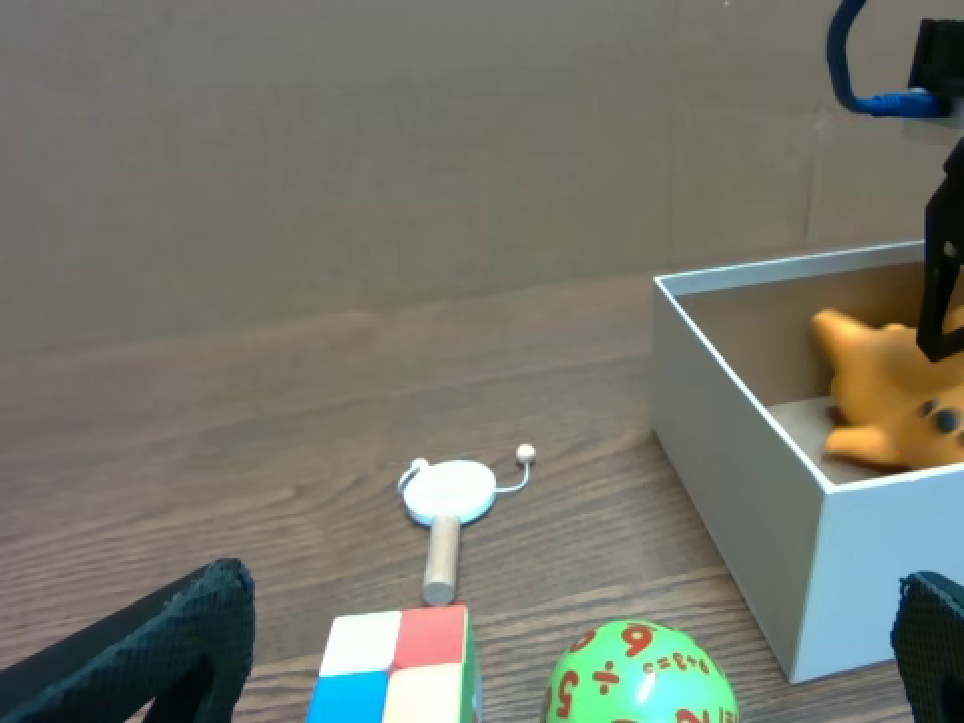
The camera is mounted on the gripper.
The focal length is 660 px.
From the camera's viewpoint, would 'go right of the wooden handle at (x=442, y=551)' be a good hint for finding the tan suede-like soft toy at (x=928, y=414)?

yes

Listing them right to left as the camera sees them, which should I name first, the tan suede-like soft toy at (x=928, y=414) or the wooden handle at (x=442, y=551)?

the tan suede-like soft toy

